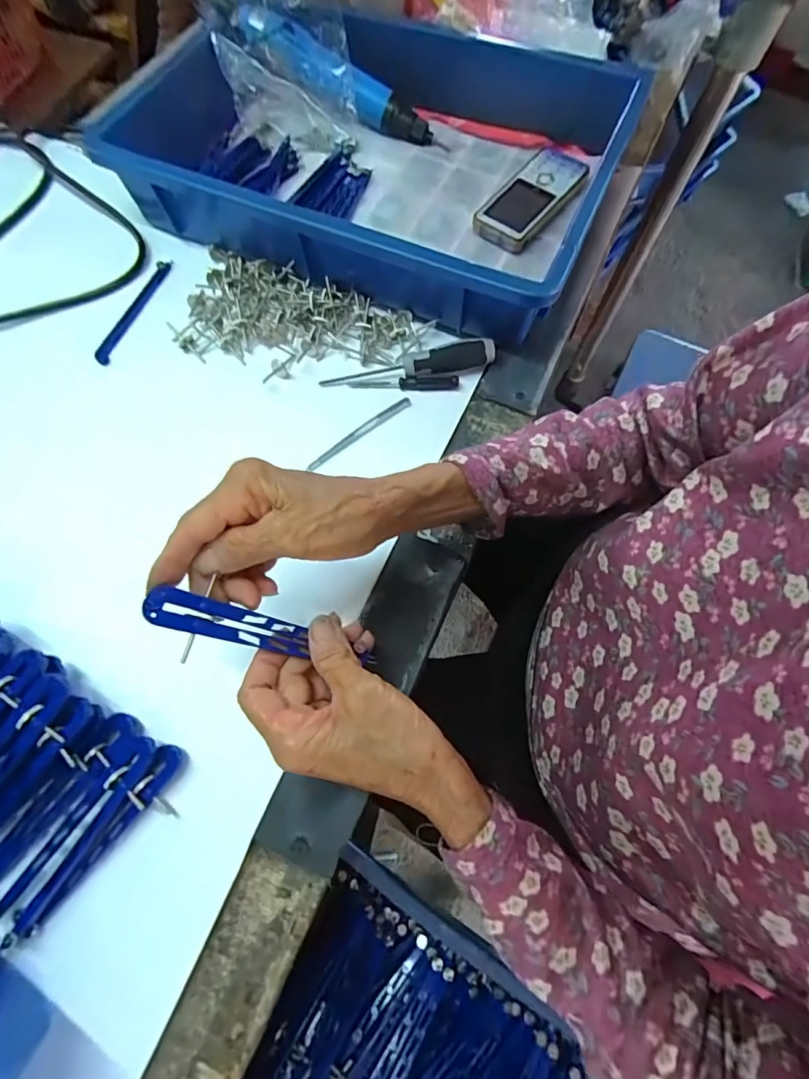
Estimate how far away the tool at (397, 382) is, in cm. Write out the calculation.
Opposite edges: (348, 384), (459, 384)
True span across the view: about 9.4 cm
Apparent span = 459 - 348 = 111 px
Focal length: about 470 px
Depth = focal length * true span / apparent span = 470 * 9.4 / 111 = 39.8 cm
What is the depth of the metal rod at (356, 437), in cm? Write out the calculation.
Opposite edges: (306, 470), (409, 399)
True span across the view: about 10.3 cm
Apparent span = sqrt((409 - 306)^2 + (470 - 399)^2) = 125 px
Depth = focal length * true span / apparent span = 470 * 10.3 / 125 = 38.7 cm
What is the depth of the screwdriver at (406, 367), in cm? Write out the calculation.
Opposite edges: (325, 386), (487, 339)
True span across the view: about 14.2 cm
Apparent span = sqrt((487 - 325)^2 + (386 - 339)^2) = 169 px
Depth = focal length * true span / apparent span = 470 * 14.2 / 169 = 39.5 cm
